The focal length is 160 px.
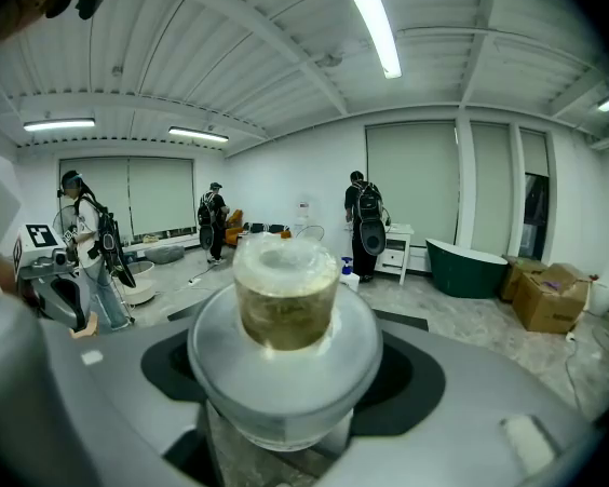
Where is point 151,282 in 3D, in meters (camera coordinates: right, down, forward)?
(-2.080, 0.558, 1.678)

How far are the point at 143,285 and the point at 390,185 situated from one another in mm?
4130

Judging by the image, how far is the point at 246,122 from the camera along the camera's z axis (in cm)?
285.4

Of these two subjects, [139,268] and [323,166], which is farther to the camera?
[323,166]

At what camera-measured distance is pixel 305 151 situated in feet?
10.55

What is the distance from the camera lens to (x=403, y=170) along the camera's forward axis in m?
2.49

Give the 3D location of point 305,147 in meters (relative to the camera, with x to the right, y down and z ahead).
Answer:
(0.038, -2.055, 3.190)

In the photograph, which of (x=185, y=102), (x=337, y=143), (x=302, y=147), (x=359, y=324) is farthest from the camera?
(x=302, y=147)

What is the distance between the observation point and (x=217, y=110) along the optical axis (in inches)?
86.69

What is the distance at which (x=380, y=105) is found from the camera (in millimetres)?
2119

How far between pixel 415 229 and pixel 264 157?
370.8 cm

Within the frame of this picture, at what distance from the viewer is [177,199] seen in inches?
142.50

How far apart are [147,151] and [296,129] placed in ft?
12.17

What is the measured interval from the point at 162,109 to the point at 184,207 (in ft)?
9.26

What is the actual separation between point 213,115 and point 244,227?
9.555ft

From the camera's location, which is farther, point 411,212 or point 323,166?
point 323,166

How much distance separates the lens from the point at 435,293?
190.9 centimetres

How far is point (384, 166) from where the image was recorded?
262.4 centimetres

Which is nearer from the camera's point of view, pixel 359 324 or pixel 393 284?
pixel 359 324

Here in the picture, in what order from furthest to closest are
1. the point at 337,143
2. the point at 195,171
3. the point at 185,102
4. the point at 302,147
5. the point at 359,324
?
the point at 195,171, the point at 302,147, the point at 337,143, the point at 185,102, the point at 359,324

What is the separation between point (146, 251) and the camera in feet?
8.87

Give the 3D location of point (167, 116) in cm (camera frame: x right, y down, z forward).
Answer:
(-247.6, -236.6, 192.3)

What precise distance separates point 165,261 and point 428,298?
4723 millimetres
